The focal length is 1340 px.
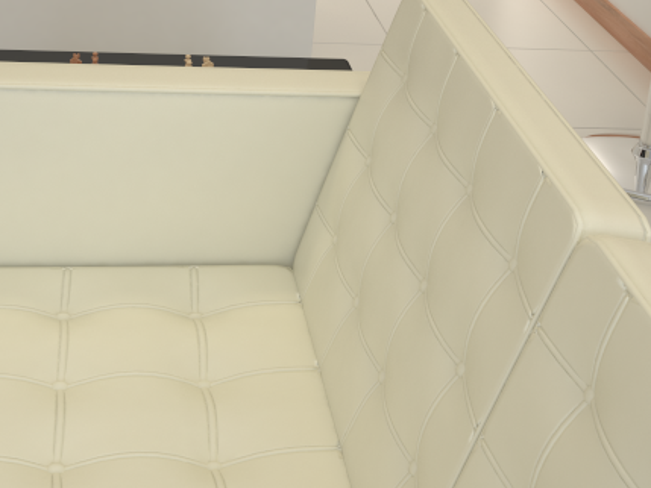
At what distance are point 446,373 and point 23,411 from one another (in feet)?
1.92

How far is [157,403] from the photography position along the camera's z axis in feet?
5.87

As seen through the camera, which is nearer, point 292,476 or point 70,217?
point 292,476

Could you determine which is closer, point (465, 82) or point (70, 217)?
point (465, 82)

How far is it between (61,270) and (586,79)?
2.70 metres

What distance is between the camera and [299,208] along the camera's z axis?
6.95ft

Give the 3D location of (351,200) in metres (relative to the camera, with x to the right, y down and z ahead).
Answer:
(0.04, -0.06, 1.95)

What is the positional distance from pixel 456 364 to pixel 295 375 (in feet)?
1.39

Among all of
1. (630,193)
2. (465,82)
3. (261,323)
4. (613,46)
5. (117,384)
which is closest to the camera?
(465,82)

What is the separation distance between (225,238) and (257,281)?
87 mm

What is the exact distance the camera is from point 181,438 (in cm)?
174

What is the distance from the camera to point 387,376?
5.44ft

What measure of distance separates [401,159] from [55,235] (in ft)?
1.97

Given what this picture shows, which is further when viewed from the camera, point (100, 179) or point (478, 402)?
point (100, 179)

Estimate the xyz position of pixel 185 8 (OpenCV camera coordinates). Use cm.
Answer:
(-44, -74, 414)

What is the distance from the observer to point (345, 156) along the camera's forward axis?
203 cm

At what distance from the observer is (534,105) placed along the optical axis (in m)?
1.56

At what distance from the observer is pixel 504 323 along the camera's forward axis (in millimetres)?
1387

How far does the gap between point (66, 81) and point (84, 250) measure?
0.92ft

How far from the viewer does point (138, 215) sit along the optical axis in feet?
6.84

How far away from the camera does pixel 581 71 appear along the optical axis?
447 cm

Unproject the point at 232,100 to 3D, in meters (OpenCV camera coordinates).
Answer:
(-0.14, -0.22, 2.02)

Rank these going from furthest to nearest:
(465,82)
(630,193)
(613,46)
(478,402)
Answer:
(613,46) → (630,193) → (465,82) → (478,402)
